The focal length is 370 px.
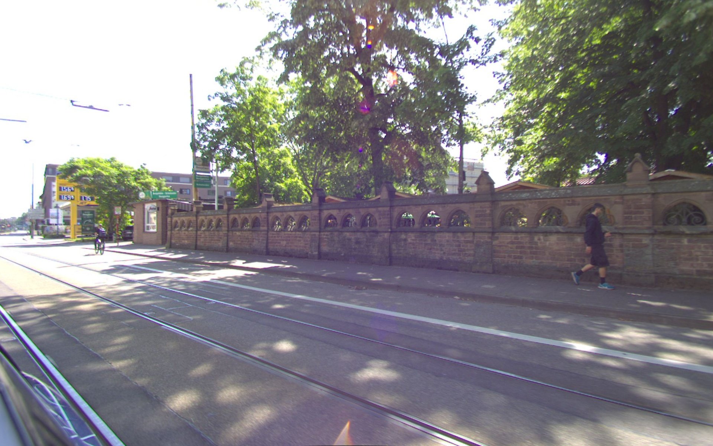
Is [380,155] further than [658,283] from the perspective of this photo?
Yes

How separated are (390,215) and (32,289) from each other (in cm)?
1020

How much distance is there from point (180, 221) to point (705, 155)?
26.2 metres

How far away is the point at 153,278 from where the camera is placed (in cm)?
1161

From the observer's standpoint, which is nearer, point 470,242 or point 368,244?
point 470,242

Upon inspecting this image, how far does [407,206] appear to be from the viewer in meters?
12.3

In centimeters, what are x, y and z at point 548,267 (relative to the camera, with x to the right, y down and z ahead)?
(504, 114, 945)

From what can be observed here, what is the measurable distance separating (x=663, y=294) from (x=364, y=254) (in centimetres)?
831

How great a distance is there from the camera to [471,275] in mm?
10555

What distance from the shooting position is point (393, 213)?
41.5ft

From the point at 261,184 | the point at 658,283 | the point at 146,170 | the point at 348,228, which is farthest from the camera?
the point at 146,170

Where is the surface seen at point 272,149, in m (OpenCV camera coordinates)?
(-4.68, -4.22, 22.15)

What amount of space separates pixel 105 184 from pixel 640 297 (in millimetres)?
42805

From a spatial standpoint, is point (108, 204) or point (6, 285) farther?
point (108, 204)

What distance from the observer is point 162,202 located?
27.9 meters

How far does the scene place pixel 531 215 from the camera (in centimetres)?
974

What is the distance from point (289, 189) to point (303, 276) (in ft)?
38.7

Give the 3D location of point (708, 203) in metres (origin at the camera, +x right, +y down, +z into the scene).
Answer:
(7.27, -0.37, 7.53)

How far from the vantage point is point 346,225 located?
47.2ft

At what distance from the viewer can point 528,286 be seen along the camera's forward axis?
28.8ft

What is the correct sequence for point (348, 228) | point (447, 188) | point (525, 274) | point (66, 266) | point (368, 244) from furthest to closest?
point (447, 188)
point (66, 266)
point (348, 228)
point (368, 244)
point (525, 274)

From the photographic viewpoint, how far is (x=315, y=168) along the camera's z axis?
40.9m

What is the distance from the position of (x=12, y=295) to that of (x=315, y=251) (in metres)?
9.07
